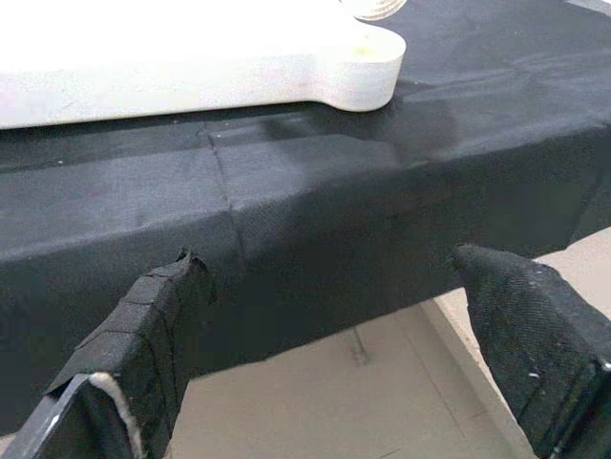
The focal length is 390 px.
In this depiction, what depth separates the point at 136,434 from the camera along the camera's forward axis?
0.217 feet

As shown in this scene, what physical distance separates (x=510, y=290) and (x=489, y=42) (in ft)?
1.183

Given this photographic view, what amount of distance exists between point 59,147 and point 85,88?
3.7 cm

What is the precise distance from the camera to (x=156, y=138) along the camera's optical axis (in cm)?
23.4

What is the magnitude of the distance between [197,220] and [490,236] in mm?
200

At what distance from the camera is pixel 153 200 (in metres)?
0.200

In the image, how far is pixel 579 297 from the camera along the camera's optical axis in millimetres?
72

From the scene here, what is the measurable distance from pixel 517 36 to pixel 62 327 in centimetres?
44.0

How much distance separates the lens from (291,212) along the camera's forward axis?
0.209 m

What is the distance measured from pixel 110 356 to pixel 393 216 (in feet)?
0.623

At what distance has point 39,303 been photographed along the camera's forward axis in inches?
7.16

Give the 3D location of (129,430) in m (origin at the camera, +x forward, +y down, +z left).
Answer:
(0.065, 0.034, 0.030)

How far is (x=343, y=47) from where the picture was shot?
24.1cm

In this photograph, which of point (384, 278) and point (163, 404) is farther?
point (384, 278)

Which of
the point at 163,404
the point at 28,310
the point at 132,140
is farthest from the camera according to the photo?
the point at 132,140

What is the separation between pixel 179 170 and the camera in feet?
0.708

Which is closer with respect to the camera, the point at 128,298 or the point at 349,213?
the point at 128,298

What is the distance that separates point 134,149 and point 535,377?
0.223 meters

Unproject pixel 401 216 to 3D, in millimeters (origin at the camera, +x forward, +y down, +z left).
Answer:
(234, -7, -55)

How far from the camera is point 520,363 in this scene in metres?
0.077

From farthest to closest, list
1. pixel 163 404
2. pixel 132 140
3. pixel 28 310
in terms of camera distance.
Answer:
pixel 132 140
pixel 28 310
pixel 163 404

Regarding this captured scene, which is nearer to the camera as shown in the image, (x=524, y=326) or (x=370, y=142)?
(x=524, y=326)

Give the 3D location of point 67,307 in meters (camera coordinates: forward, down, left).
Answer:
(0.187, 0.038, 0.117)
